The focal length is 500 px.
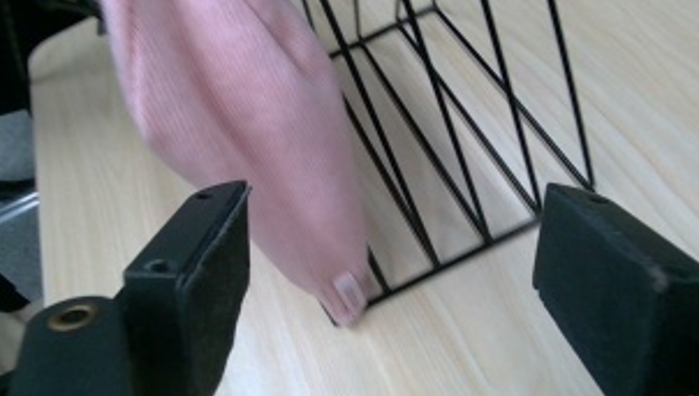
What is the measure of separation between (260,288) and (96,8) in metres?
0.187

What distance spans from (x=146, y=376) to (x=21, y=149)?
1548mm

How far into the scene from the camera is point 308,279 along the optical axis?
23.2cm

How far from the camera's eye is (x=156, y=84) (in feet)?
0.527

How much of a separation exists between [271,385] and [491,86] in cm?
22.8

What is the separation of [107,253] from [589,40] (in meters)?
0.353

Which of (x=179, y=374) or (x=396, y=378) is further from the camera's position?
(x=396, y=378)

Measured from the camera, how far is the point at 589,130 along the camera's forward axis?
30.0cm

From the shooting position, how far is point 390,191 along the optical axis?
308 millimetres

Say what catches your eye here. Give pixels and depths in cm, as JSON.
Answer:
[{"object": "rack", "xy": [457, 84], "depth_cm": 34.0}, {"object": "cloth", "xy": [225, 75], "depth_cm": 17.1}]

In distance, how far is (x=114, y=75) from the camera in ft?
1.411

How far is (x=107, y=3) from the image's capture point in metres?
0.153

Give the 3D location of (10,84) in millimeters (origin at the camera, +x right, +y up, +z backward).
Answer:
(-777, 260, -1126)

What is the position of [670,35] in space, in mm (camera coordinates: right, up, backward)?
(205, 104, -318)

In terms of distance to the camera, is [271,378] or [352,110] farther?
[352,110]

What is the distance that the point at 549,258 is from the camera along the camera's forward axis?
10.1cm

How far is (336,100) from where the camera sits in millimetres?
196

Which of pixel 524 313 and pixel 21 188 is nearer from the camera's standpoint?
pixel 524 313
